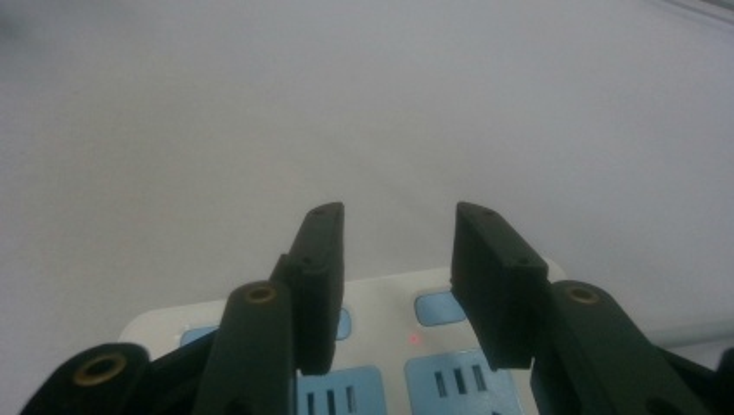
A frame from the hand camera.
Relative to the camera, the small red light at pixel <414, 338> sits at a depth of 5.1 inches.
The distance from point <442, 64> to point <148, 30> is 8.6 inches.
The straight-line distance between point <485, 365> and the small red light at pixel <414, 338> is 1.0 inches.
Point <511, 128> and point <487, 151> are 0.9 inches apart.
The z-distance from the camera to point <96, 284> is 6.9 inches.
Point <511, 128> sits 8.6 inches from the camera.
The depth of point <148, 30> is 10.9 inches.
